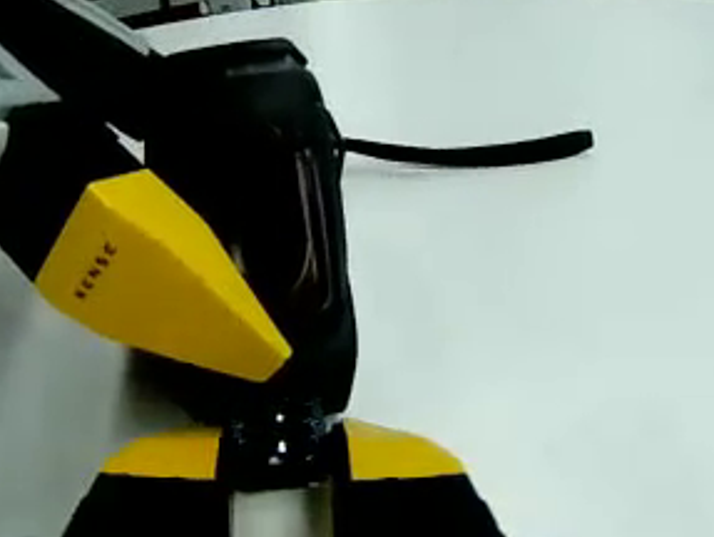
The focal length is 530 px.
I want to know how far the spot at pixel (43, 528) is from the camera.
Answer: 111 mm, roughly.
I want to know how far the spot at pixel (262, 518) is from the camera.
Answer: 120 mm, roughly.
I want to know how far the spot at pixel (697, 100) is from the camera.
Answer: 288 mm, roughly.
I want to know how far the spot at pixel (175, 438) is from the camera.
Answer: 97 mm, roughly.
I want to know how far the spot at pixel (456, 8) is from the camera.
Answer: 428 mm, roughly.
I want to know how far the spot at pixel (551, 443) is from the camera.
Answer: 134 mm, roughly.
